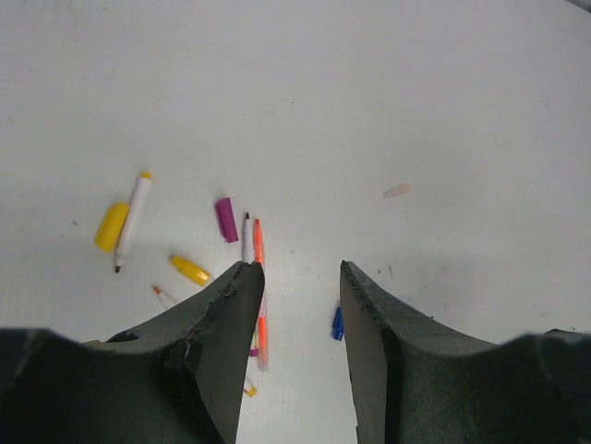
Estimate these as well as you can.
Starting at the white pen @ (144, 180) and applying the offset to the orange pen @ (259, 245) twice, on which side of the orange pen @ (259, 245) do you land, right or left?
right

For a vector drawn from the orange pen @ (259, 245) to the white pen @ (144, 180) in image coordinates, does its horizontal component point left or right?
left

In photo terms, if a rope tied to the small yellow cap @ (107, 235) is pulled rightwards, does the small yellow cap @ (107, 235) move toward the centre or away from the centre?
toward the centre

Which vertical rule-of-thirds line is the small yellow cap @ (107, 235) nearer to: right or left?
left

